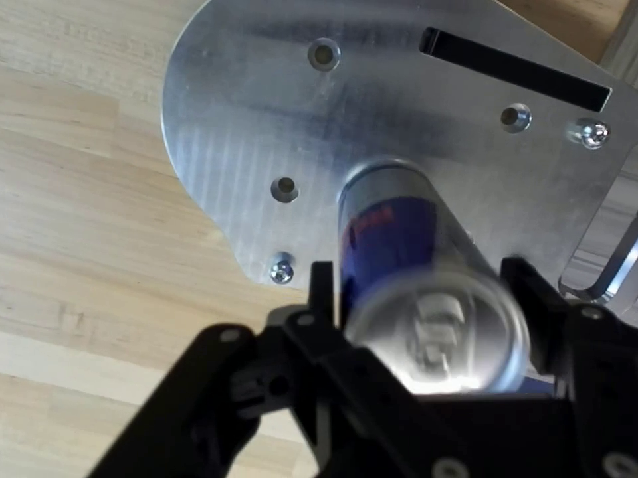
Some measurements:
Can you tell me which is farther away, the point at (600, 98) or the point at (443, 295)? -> The point at (600, 98).
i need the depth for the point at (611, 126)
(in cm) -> 24.1 cm.
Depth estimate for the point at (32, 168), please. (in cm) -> 27.6 cm.
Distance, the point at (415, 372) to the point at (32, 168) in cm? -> 24.9 cm.
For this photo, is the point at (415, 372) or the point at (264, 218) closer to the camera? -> The point at (415, 372).
